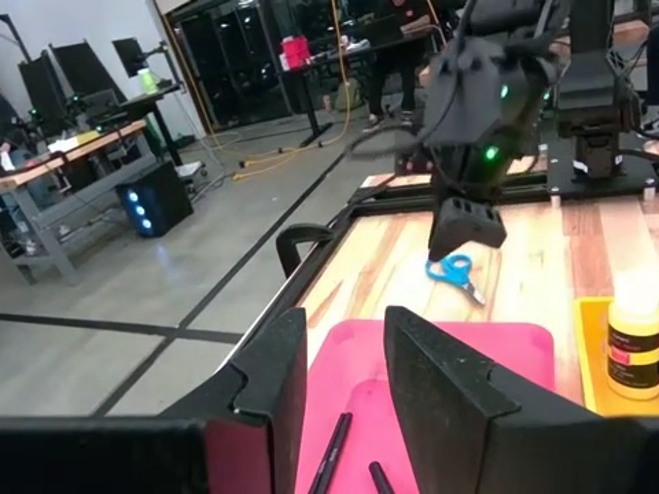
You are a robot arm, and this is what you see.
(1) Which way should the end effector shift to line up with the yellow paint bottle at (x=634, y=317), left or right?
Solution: right
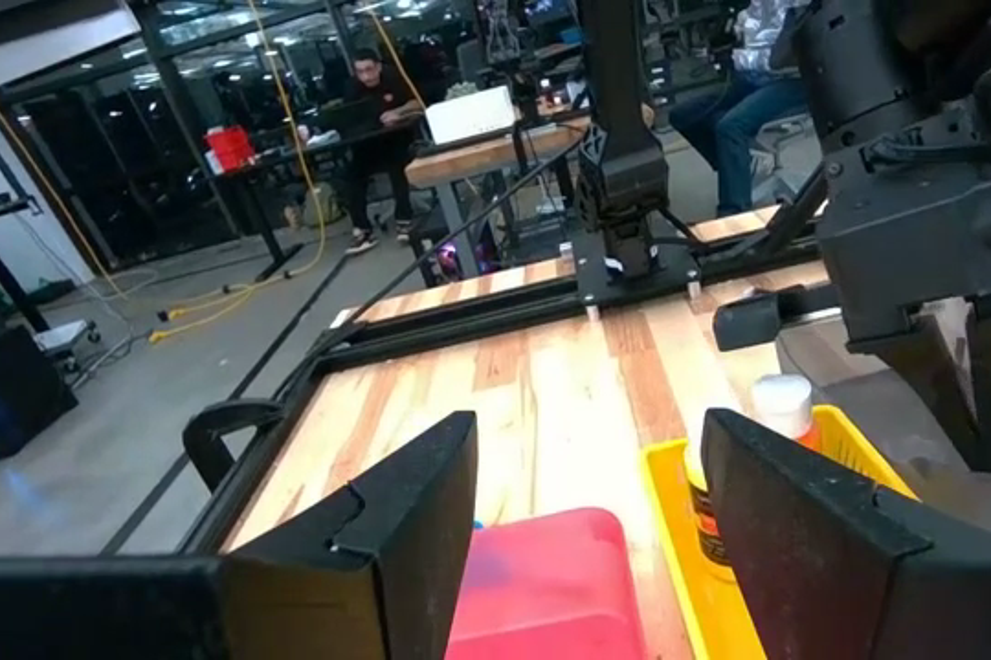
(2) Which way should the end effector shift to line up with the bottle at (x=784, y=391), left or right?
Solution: right
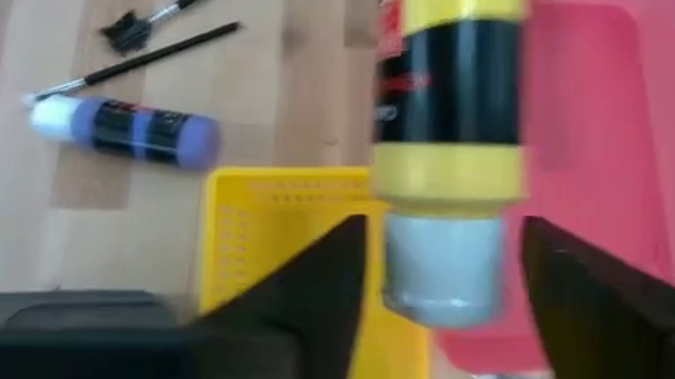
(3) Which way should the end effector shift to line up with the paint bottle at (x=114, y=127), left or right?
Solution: left
